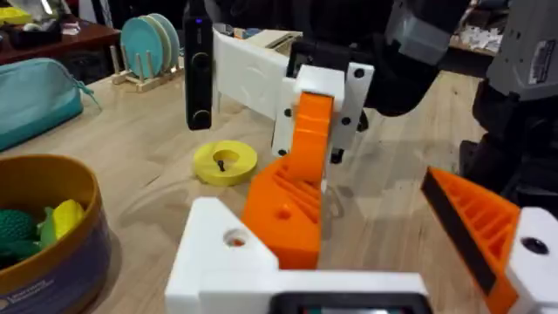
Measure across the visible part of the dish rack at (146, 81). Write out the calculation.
Real size ≈ 8.2 cm
Edges: (139, 92), (149, 51)
Apparent size = √((149 − 139)² + (92 − 51)²) = 42 px
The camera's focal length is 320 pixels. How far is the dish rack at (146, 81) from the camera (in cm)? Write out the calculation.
Depth = focal length × real size / apparent size = 320 × 8.2 / 42 = 62.5 cm
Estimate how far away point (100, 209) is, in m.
0.270
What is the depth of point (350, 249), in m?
0.350
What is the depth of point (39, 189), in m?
0.308
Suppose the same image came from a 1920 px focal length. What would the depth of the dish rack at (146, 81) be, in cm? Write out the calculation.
Depth = focal length × real size / apparent size = 1920 × 8.2 / 42 = 374.9 cm
